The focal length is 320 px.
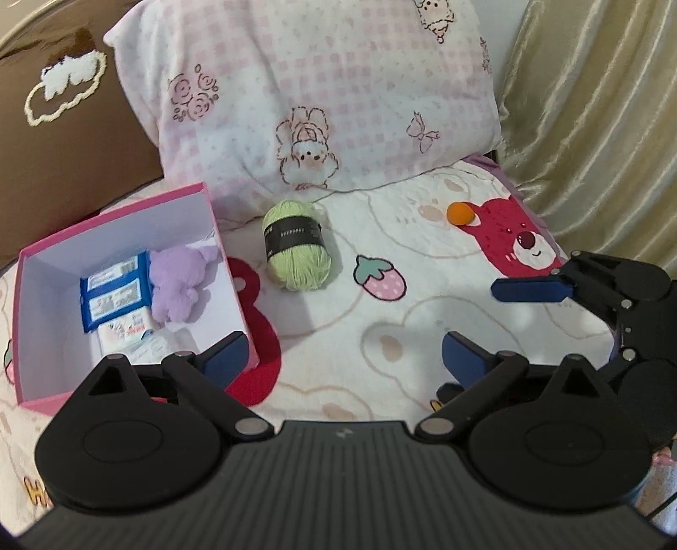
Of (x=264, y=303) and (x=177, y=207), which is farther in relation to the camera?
(x=264, y=303)

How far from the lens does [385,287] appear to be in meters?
0.435

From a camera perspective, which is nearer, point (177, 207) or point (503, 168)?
point (177, 207)

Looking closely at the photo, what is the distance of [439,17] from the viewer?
1.380 feet

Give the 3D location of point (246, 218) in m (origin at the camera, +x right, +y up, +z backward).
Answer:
(-0.137, 0.062, -0.448)

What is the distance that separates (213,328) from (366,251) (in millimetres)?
237

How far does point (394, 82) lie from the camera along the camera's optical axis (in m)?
0.454

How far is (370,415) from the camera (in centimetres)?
32.9

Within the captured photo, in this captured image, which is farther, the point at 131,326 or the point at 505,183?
the point at 505,183

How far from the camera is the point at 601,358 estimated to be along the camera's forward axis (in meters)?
0.387

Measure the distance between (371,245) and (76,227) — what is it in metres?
0.411

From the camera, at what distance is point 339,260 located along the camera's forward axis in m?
0.448

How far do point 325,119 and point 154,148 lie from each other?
0.264 metres

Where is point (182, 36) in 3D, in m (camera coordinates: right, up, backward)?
(-0.198, 0.281, -0.286)

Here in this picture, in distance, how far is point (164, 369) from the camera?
0.082 meters

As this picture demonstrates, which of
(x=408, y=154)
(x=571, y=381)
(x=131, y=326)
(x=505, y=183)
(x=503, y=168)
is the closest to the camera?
(x=571, y=381)

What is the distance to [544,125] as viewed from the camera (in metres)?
0.743

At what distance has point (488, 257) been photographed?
1.592 feet

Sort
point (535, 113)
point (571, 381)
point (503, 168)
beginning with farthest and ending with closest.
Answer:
1. point (503, 168)
2. point (535, 113)
3. point (571, 381)

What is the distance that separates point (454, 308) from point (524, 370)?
36.3 centimetres

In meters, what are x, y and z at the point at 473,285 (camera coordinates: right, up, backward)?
(0.202, -0.037, -0.451)

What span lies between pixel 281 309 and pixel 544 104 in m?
0.909

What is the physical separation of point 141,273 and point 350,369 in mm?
291
